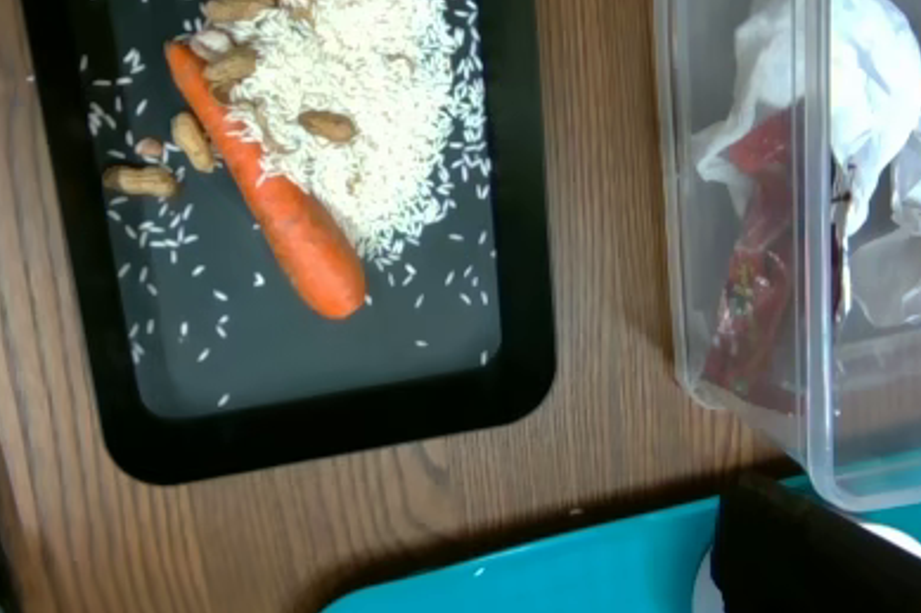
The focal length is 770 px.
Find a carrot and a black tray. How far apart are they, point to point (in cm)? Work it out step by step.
Carrot: pixel (316, 256), depth ≈ 31.1 cm
Black tray: pixel (311, 386), depth ≈ 34.5 cm
Offset across the image ≈ 6.0 cm
Depth offset = 34.5 − 31.1 = 3.4 cm
Straight-line distance = √(offset across the image² + depth offset²) = √(6.0² + 3.4²) = 6.9 cm
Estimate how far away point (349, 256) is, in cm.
31.9
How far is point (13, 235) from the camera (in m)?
0.312
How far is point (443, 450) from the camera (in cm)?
36.3
